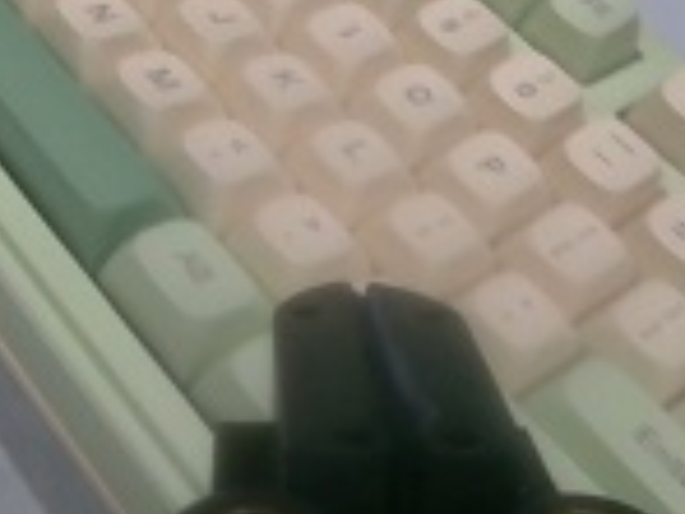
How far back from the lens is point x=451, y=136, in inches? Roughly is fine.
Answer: 7 inches
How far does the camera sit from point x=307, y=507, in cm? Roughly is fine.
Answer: 7 centimetres
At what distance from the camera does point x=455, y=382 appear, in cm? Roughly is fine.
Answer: 9 centimetres
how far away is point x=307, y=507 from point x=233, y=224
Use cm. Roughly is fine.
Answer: 9 centimetres
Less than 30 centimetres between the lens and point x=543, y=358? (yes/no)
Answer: yes
